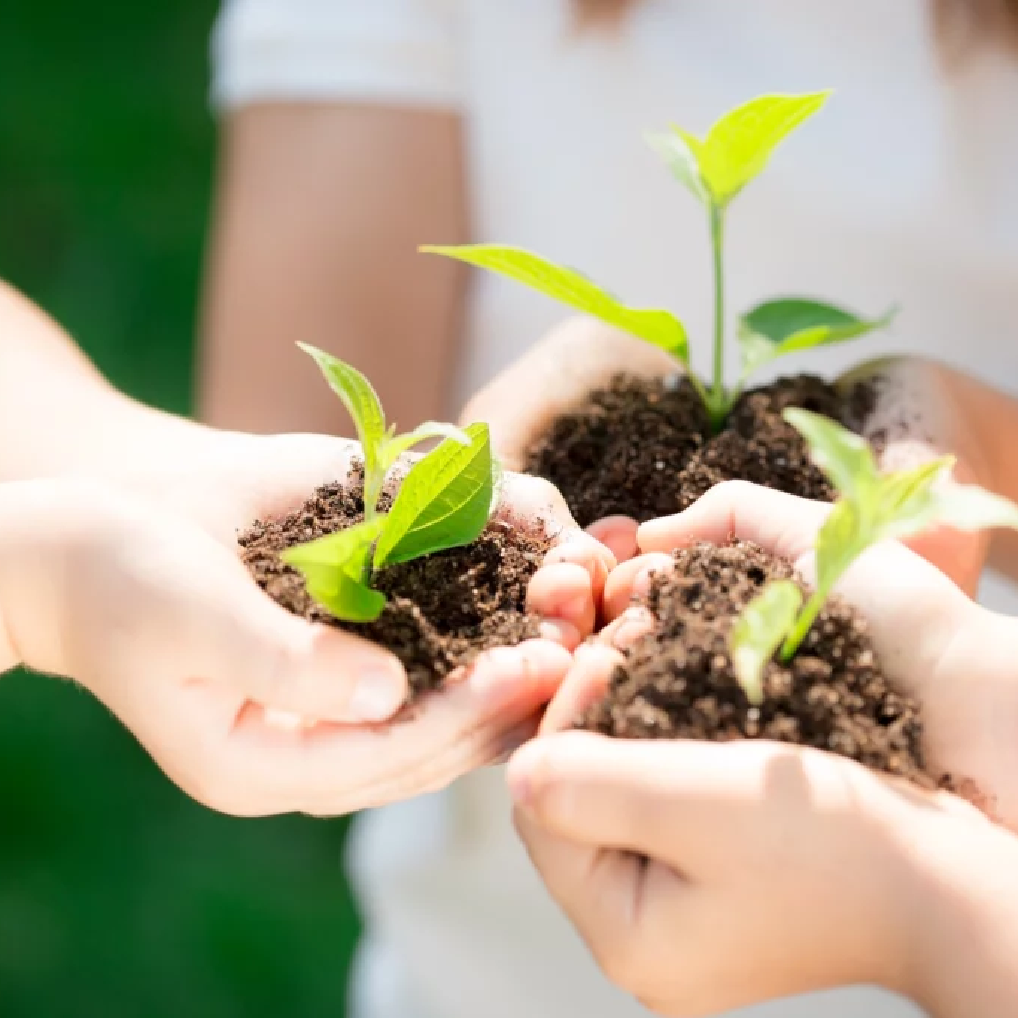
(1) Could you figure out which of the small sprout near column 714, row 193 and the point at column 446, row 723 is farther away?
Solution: The small sprout near column 714, row 193 is more distant.
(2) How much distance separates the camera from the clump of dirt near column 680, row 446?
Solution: 50.7 cm.
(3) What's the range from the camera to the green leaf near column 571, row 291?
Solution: 47.6 cm, roughly.
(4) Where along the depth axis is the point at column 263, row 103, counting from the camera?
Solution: It's about 64.3 cm away.
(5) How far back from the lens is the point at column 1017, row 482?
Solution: 54.7 cm or so.
